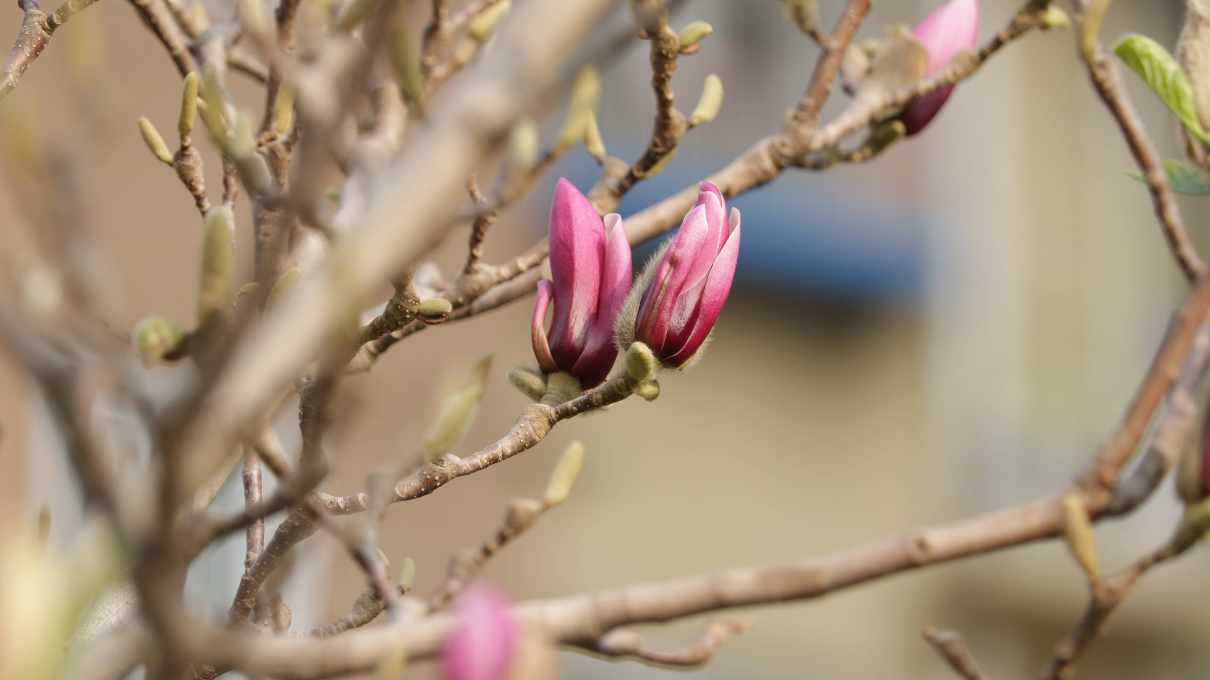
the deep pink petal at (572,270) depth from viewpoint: 19.2 in.
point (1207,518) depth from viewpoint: 13.9 in.
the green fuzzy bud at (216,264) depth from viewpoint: 12.9 in.
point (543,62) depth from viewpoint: 12.1 in.
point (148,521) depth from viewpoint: 11.6 in.
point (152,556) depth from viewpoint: 11.5 in.
